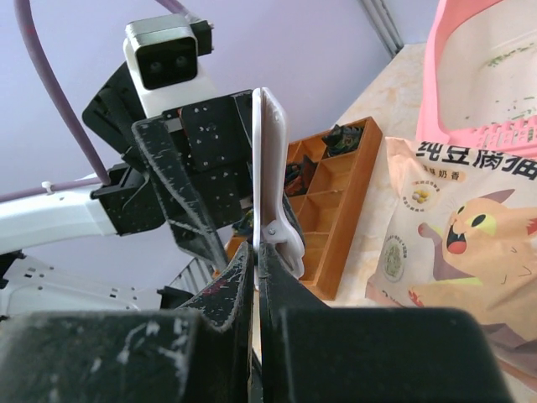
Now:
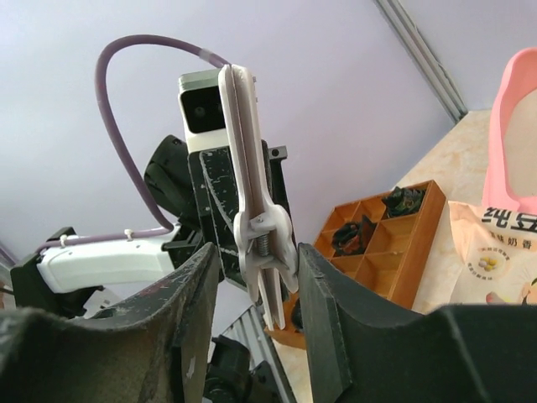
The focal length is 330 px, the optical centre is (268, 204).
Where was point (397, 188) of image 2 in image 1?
[336, 126]
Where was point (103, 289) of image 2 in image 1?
[24, 256]
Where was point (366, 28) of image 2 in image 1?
out of view
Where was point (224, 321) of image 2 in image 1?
[172, 272]
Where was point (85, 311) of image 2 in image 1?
[6, 281]
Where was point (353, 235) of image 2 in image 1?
[295, 176]
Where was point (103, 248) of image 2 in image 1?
[16, 209]
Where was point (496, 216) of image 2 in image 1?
[429, 149]
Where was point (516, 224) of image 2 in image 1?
[446, 157]
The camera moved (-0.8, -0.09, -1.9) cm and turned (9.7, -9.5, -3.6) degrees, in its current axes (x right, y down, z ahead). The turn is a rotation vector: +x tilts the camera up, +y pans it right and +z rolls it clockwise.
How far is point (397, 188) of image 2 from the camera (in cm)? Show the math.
Match in image 1: (336, 126)
Lens distortion: small
Without the rotation = (336, 126) rotated by (-9.7, 9.5, 3.6) degrees = (396, 187)
Shift in x = 396 - 397 = -1 px, too small to triangulate
Estimated depth ≈ 63.4 cm
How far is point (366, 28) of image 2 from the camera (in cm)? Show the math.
Match in image 1: out of view, so can't triangulate
Estimated depth ≈ 76.6 cm
